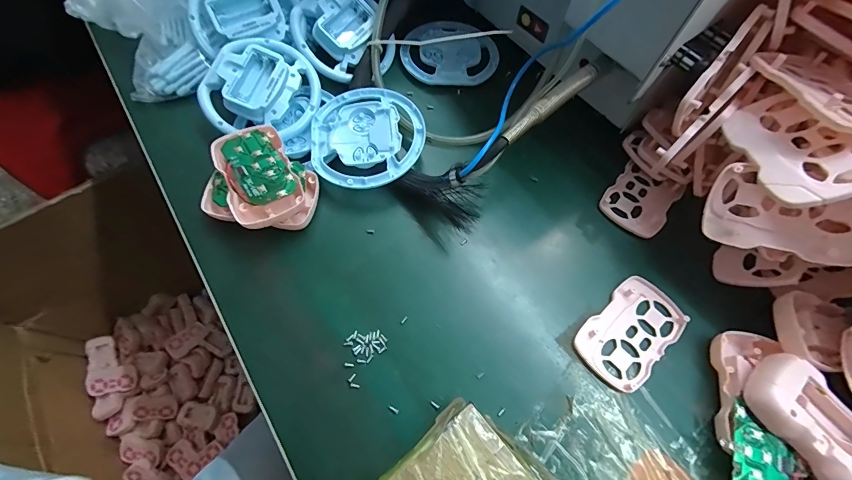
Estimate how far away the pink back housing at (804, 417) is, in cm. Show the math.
Endpoints: (749, 375), (851, 478)
Actual span ≈ 9.5 cm
Span in pixels = √((851 − 749)² + (478 − 375)²) = 145 px
Focal length ≈ 370 px
Depth = focal length × actual span / span in pixels = 370 × 9.5 / 145 = 24.2 cm
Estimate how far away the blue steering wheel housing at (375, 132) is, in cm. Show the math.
Endpoints: (311, 138), (425, 138)
Actual span ≈ 10.3 cm
Span in pixels = 425 − 311 = 114 px
Depth = focal length × actual span / span in pixels = 370 × 10.3 / 114 = 33.4 cm
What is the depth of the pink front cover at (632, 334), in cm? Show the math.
Endpoints: (665, 294), (594, 374)
Actual span ≈ 8.2 cm
Span in pixels = √((665 − 594)² + (374 − 294)²) = 107 px
Depth = focal length × actual span / span in pixels = 370 × 8.2 / 107 = 28.4 cm
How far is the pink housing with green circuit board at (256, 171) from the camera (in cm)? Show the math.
Endpoints: (221, 175), (314, 175)
Actual span ≈ 7.6 cm
Span in pixels = 314 − 221 = 93 px
Depth = focal length × actual span / span in pixels = 370 × 7.6 / 93 = 30.2 cm
